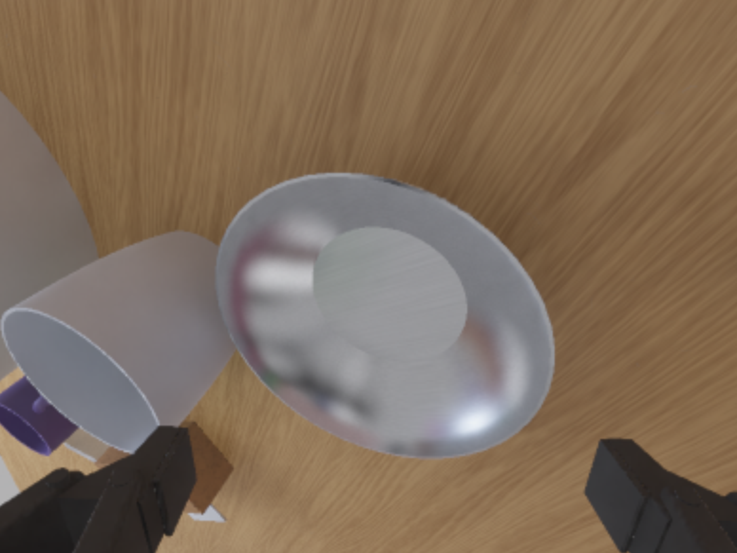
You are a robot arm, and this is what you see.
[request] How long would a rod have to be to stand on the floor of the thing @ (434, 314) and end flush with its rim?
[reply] 3.5cm
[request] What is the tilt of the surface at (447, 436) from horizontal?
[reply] 54°
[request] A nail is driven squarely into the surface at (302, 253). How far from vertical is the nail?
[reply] 33°
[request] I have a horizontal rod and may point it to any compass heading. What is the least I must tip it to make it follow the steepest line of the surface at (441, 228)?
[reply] 37°
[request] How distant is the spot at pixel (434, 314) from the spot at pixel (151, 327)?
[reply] 13.7cm
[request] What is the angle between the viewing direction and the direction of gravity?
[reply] 38°
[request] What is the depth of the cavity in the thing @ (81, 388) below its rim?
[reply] 9.1cm
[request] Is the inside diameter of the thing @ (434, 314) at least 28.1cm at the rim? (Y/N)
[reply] N
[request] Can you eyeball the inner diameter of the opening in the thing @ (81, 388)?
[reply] 9.5cm
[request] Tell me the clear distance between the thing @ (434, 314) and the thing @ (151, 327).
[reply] 0.6cm
